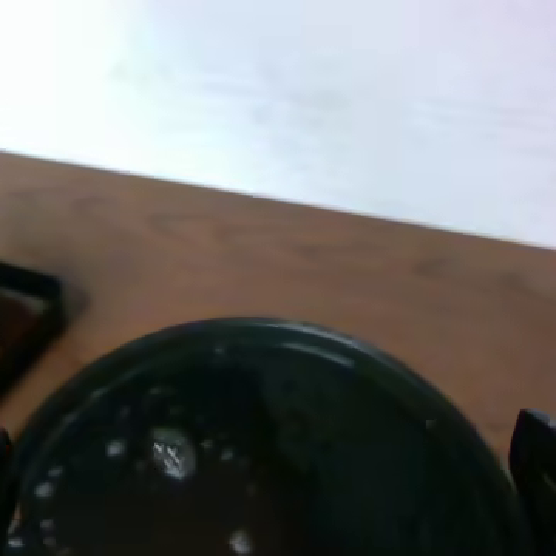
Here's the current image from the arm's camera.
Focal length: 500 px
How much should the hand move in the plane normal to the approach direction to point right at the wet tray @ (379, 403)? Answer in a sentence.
The in-plane displacement from the gripper axis to the wet tray @ (379, 403) amounts to 10.5 cm to the right and 19.4 cm down.

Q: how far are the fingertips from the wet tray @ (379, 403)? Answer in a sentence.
Measured at the fingertips, my distance to the wet tray @ (379, 403) is 34.0 cm.

